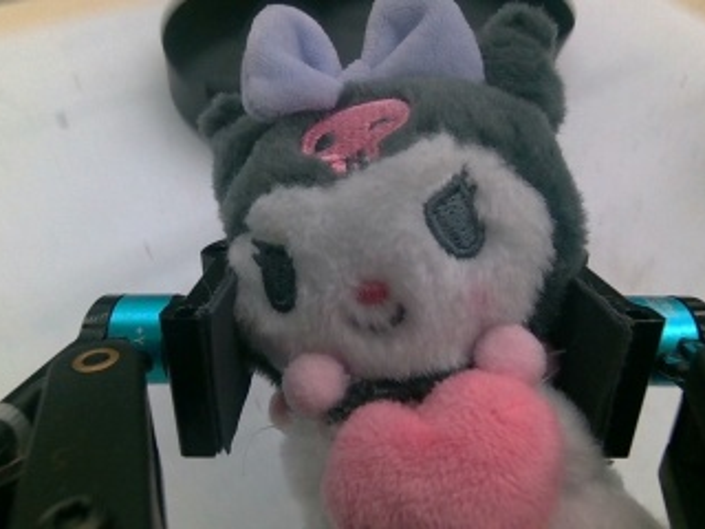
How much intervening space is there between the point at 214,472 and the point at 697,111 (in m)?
0.399

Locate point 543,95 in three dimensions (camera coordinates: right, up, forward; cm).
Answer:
(3.6, 3.2, 9.0)

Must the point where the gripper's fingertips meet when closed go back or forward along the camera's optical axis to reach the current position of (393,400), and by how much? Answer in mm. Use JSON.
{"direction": "back", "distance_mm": 32}

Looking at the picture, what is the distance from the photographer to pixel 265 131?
91mm

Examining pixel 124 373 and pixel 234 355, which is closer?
pixel 124 373

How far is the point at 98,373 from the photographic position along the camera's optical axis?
6.6 cm

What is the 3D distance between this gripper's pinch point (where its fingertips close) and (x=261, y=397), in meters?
0.096

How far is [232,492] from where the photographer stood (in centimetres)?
16.7

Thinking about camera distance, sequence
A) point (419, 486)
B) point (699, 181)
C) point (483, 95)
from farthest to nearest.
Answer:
point (699, 181), point (483, 95), point (419, 486)

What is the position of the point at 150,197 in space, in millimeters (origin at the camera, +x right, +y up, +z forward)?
(-99, 33, 234)

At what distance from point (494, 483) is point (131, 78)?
29.9 centimetres

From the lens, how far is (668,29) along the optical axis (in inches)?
16.52

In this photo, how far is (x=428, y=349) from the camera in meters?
0.080

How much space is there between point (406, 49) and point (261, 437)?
0.473 ft

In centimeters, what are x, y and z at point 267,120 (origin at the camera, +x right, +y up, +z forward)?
(-1.6, 2.8, 9.1)

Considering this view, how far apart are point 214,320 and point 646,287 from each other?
0.243 m

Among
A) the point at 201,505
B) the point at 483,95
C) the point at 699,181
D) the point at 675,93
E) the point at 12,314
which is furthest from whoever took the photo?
the point at 675,93

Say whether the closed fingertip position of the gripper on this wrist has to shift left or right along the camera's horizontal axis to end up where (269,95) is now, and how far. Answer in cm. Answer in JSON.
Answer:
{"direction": "left", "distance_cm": 2.3}

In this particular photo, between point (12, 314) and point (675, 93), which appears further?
point (675, 93)

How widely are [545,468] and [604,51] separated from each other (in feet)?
1.353

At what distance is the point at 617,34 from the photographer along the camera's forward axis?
401mm

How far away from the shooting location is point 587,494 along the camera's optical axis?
0.068 metres

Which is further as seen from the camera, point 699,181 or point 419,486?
point 699,181

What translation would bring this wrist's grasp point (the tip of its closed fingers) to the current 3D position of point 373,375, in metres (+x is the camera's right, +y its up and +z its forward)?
(-0.004, -0.012, -0.032)

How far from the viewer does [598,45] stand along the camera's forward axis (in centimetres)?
38.4

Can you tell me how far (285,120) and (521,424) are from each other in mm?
66

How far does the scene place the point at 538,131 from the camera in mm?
85
